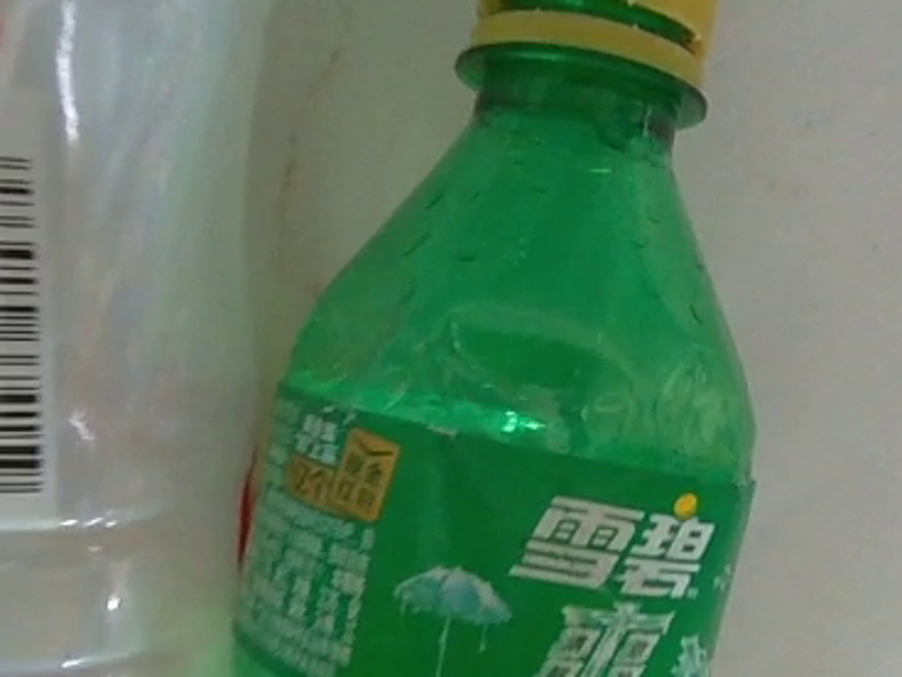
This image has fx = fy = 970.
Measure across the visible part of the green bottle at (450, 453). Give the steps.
Real size ≈ 5.4 cm
Endpoints: (273, 420), (745, 510)
Size in the image = √((745 - 273)² + (510 - 420)²) = 481 px
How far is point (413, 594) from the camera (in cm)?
9.8
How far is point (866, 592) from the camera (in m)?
0.159
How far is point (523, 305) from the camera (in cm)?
10.4
